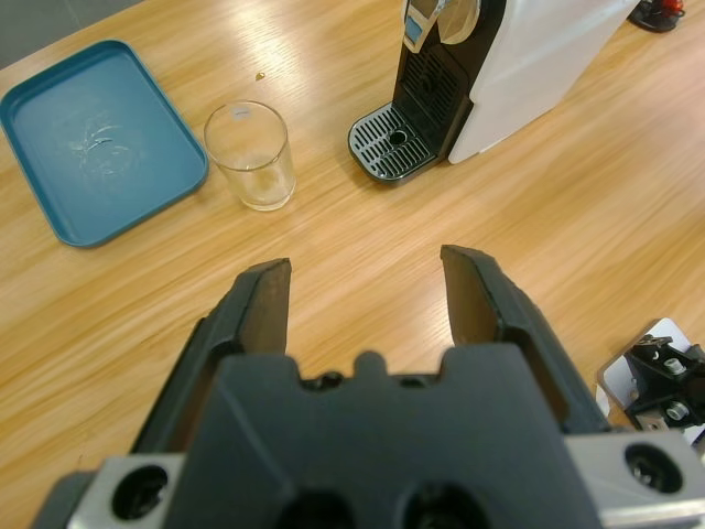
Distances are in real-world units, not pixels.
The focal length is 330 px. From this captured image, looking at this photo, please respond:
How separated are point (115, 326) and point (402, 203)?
0.321 m

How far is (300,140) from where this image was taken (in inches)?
14.91

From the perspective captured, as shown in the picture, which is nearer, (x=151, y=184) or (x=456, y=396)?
(x=456, y=396)

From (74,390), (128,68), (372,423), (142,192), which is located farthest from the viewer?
(128,68)

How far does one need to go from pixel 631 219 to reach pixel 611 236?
0.119 feet

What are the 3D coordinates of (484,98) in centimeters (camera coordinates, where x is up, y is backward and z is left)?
(15.9, -27.7, -10.5)

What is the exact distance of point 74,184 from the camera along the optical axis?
0.349 metres

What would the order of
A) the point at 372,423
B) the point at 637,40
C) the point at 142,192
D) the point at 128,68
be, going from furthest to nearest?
the point at 637,40 > the point at 128,68 > the point at 142,192 > the point at 372,423

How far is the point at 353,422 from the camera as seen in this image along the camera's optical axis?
0.164 ft

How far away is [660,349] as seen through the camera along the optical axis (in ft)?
1.034

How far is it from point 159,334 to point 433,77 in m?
0.352

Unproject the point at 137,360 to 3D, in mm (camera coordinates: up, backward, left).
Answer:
(-72, -313, 214)

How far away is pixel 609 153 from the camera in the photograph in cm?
40.0

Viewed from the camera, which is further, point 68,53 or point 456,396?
point 68,53

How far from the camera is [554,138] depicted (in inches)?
15.78

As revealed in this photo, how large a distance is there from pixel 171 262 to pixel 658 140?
1.983 ft

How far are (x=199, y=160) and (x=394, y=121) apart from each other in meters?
0.221

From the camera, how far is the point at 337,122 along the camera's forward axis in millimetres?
388

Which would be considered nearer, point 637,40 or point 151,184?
point 151,184

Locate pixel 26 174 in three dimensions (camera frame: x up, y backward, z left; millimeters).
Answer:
(119, -340, 358)

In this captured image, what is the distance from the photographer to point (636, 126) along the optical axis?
413 millimetres

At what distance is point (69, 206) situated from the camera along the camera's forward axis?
34.4cm

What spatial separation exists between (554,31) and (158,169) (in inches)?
15.47
